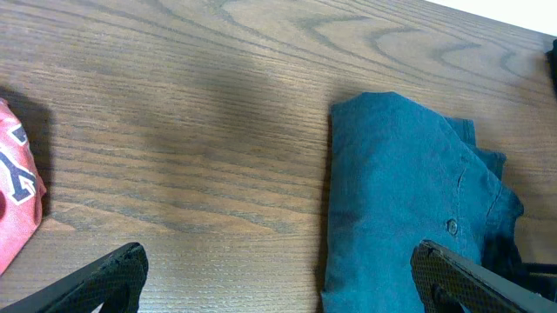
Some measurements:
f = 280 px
Measured along the approach axis, the fingertips are short of the red shirt located at (17, 200) by 85 mm.
The left/right displacement of the red shirt located at (17, 200) relative to the tool tip is 177 mm left.
